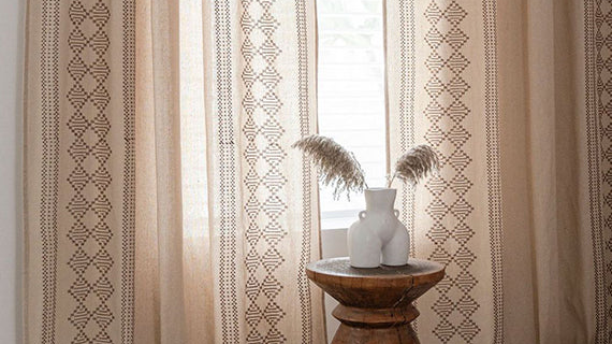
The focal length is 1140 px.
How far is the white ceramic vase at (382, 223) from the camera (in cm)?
331.2
